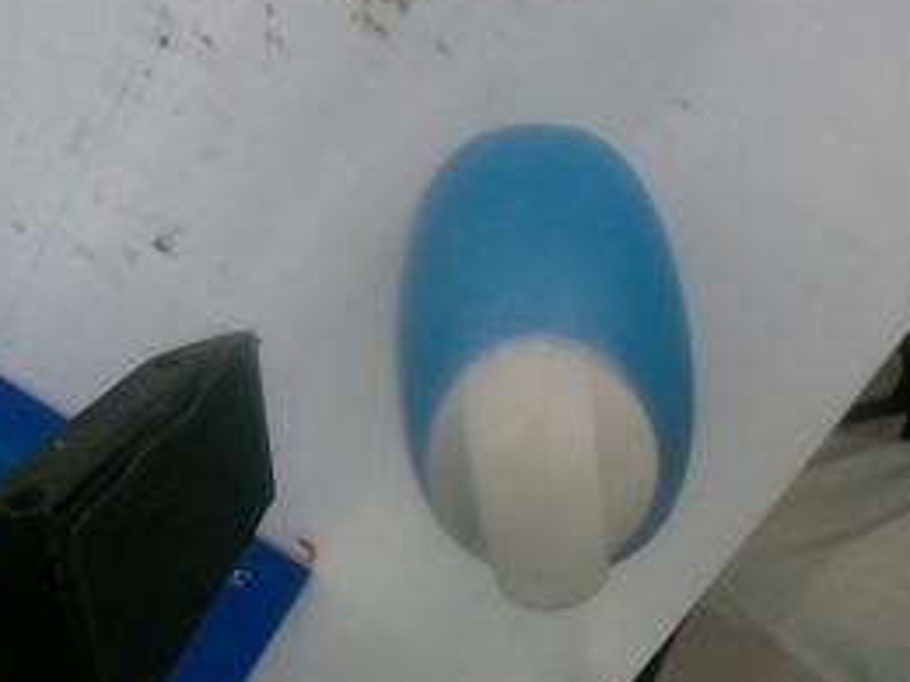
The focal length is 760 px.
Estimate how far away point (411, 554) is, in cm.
31.4
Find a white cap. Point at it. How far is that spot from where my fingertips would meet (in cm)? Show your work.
Where the fingertips would meet: at (593, 362), depth ≈ 11.4 cm
White cap: at (540, 463), depth ≈ 9.9 cm
Forward = object depth − fingertip depth = 9.9 − 11.4 = -1.5 cm
Right of the fingertips ≈ -0.8 cm
Down from the fingertips ≈ 1.2 cm
Total distance = √(forward² + right² + down²) = √((-1.5)² + (-0.8)² + 1.2²) = 2.1 cm
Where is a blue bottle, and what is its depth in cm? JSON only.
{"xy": [547, 365], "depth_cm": 10.6}
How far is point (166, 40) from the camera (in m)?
0.279
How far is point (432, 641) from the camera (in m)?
0.321
